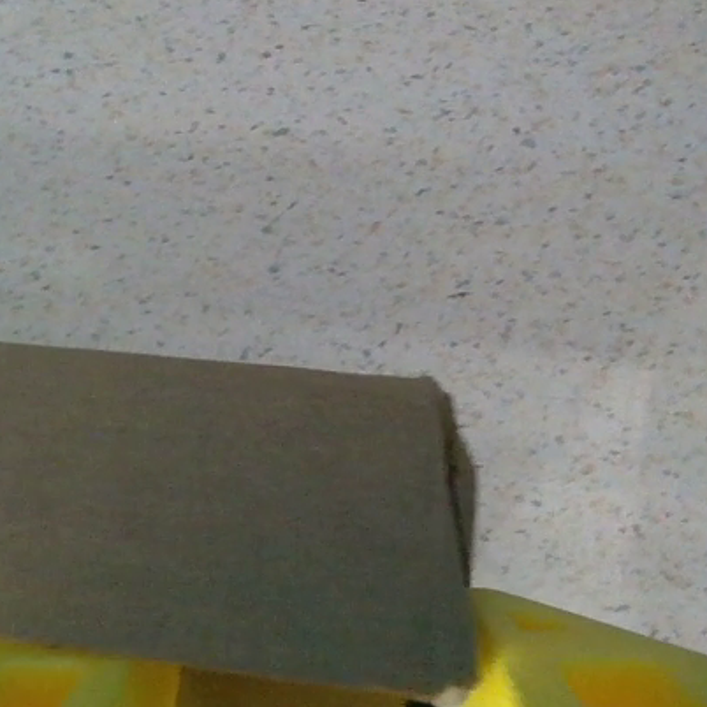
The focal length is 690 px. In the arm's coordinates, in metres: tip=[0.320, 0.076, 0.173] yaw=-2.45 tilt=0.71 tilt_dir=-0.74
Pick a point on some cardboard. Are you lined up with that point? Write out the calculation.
Cardboard: at (208, 516)
Going straight down, the gripper lands at: (313, 625)
Error right in the image: about -0.013 m
Error up in the image: about 0.014 m
Image right, in the arm's axes = (cos(yaw), sin(yaw)) = (cos(-2.45), sin(-2.45)) = (-0.770, -0.638)
Image up, in the arm's axes = (-sin(yaw), cos(yaw)) = (0.638, -0.770)
Move = error right * image right + error up * image up = -0.013 * (-0.770, -0.638) + 0.014 * (0.638, -0.770) = (0.019, -0.002) m
New position = tip + move = (0.320, 0.076) + (0.019, -0.002) = (0.339, 0.074) m
Length of the move = sqrt(0.019^2 + (-0.002)^2) = 0.019 m
Lined up (within 0.02 m)? 0.019 < 0.02, so yes
